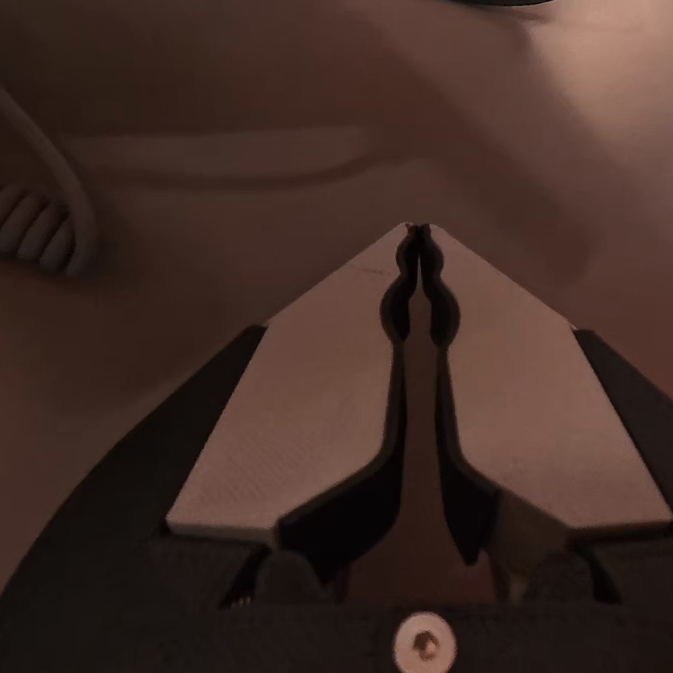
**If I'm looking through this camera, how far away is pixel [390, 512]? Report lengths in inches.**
3.2 inches

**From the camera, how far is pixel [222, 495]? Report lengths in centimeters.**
7.3 centimeters

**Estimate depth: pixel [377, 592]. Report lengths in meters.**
0.154 meters

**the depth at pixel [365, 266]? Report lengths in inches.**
4.4 inches

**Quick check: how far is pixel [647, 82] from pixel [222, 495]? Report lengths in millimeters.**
268 millimeters

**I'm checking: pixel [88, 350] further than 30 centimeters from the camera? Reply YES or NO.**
NO

